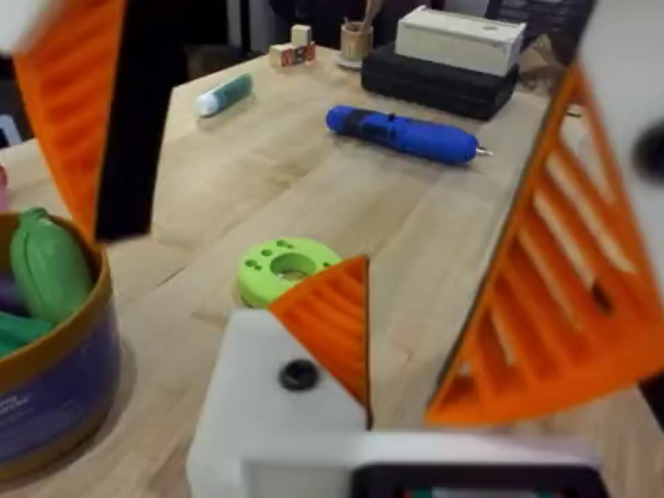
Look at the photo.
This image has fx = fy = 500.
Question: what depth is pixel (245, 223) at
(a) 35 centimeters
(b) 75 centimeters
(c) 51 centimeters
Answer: c

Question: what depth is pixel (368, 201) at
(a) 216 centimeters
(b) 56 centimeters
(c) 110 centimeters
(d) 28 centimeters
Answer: b

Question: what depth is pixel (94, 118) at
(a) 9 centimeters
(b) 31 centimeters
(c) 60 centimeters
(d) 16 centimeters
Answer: d

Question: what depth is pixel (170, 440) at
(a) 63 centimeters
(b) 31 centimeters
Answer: b

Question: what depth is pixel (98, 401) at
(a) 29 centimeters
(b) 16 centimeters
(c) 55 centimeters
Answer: a

